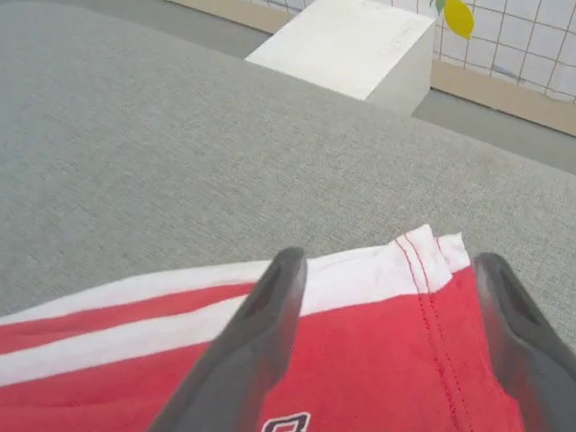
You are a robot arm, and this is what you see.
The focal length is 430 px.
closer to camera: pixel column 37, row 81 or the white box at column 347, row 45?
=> Pixel column 37, row 81.
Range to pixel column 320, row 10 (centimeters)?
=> Around 77.6 centimeters.
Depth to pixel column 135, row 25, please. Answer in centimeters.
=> Around 40.3 centimeters.
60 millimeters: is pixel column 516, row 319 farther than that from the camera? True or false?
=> True.
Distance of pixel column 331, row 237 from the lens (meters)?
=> Around 0.217 meters.
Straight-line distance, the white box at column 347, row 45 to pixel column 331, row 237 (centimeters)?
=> Around 56.4 centimeters.
